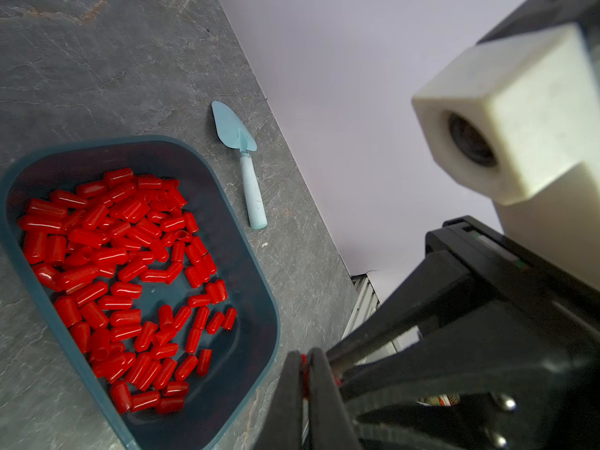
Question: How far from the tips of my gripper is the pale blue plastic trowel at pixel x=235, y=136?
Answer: About 13.2 in.

